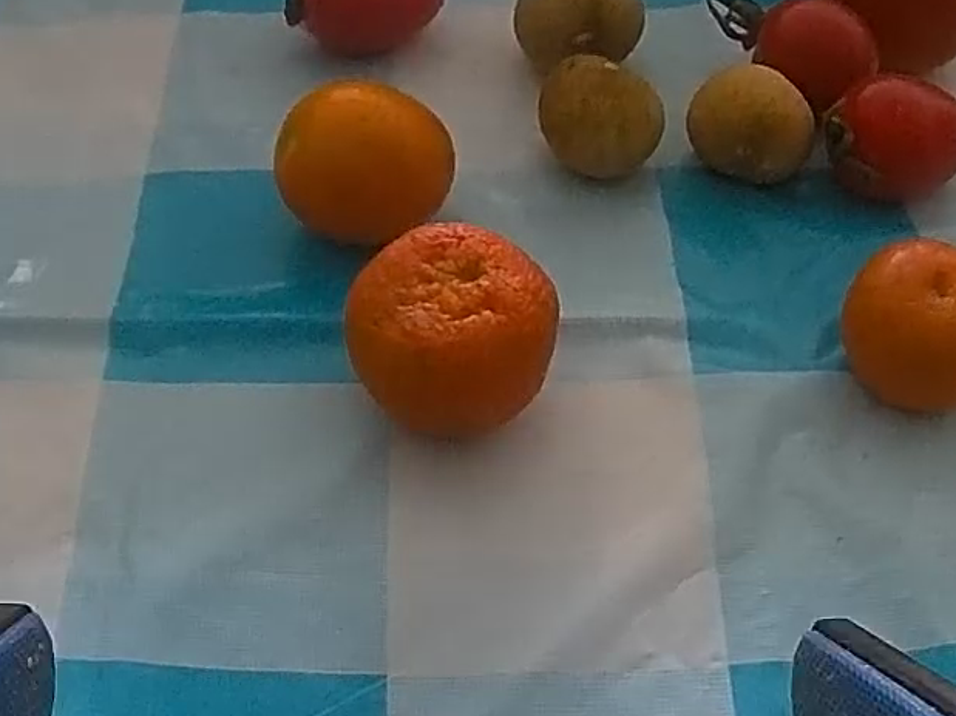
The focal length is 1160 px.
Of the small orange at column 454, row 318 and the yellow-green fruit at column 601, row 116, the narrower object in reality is the yellow-green fruit.
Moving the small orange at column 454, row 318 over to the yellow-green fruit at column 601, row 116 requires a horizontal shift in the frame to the right.
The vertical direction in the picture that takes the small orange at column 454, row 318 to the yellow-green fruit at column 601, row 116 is up.
